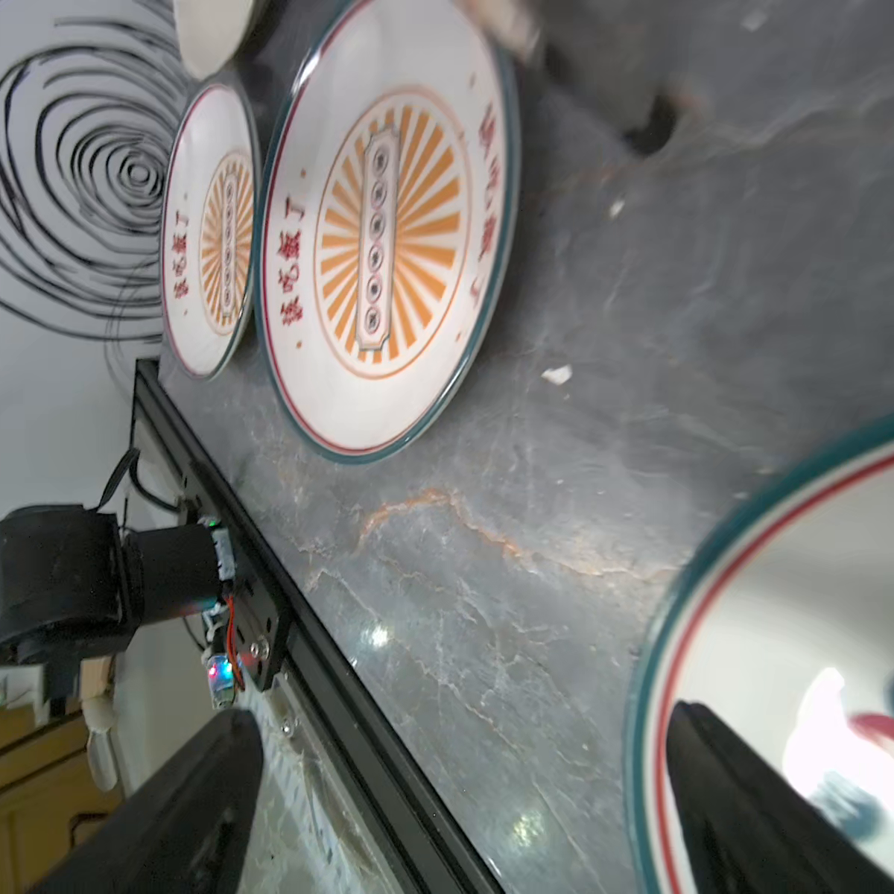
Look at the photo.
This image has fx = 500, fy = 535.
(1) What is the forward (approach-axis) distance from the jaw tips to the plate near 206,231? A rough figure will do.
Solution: 38 cm.
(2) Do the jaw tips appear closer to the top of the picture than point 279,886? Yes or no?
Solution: Yes.
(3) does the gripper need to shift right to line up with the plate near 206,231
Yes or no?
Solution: no
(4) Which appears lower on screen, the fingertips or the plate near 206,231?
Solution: The fingertips.
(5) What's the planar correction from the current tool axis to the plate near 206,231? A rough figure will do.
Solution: Left 20 cm and up 5 cm.
